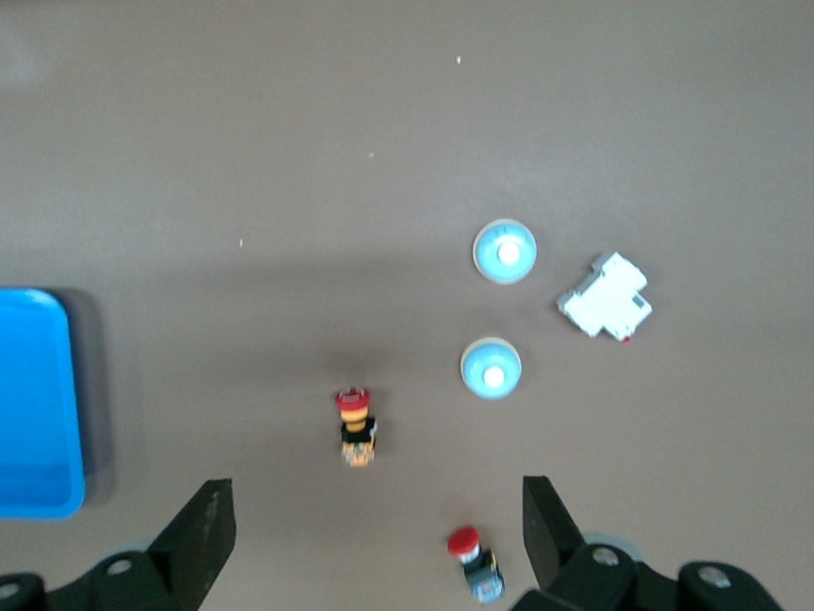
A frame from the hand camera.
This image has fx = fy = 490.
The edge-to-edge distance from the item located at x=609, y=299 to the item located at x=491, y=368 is 6.0 cm.
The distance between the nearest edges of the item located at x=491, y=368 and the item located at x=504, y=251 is 5.8 cm.
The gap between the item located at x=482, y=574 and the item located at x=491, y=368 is 15.9 cm.
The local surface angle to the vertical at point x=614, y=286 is 88°.
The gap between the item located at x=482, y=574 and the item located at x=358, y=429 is 12.7 cm.
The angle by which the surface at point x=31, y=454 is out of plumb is 90°.
